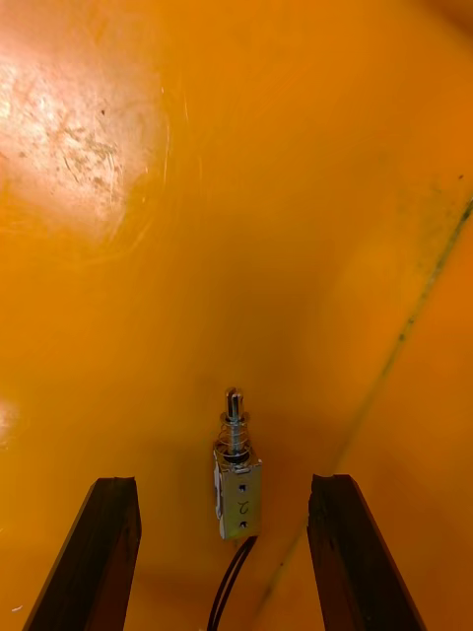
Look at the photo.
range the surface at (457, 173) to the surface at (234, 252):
83 mm.
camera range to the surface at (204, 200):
117 mm.
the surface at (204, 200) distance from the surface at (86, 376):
66 mm.
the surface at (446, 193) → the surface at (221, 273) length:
84 mm.
